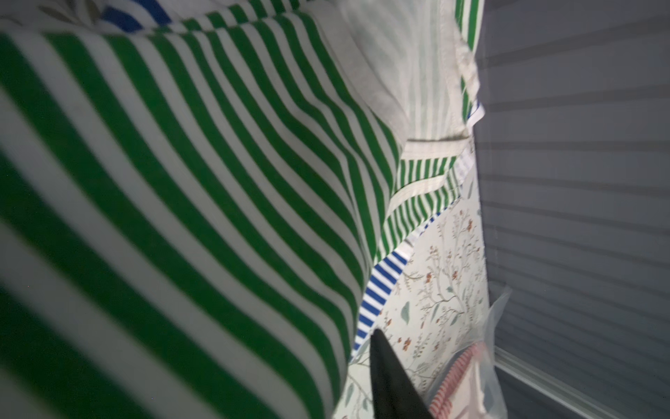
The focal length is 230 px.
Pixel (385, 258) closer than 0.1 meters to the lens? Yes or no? no
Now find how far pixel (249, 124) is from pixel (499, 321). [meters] 0.804 meters
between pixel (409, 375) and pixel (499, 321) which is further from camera Pixel (499, 321), I'd say.
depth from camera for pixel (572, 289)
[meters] Around 0.428 meters.
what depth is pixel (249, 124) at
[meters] Its depth is about 0.089 meters.
